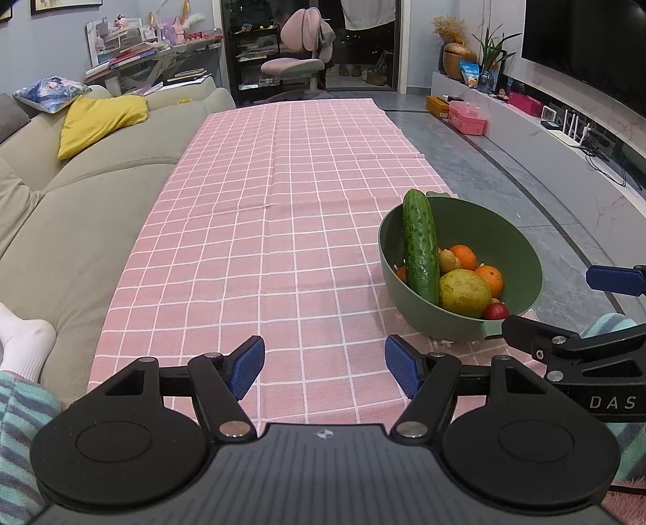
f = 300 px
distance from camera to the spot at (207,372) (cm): 8
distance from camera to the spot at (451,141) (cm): 170
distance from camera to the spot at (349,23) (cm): 252
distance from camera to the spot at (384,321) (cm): 33
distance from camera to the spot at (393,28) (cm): 250
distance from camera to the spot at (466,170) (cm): 142
